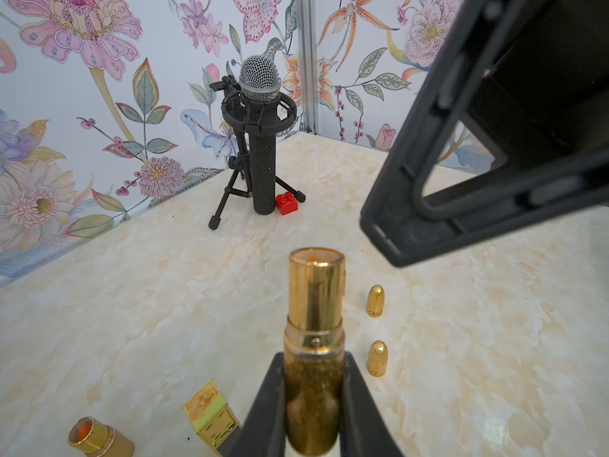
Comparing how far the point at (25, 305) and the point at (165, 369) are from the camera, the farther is the point at (25, 305).
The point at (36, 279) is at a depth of 15 inches.
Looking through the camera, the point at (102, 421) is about 10 inches away.
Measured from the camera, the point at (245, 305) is 13 inches away.
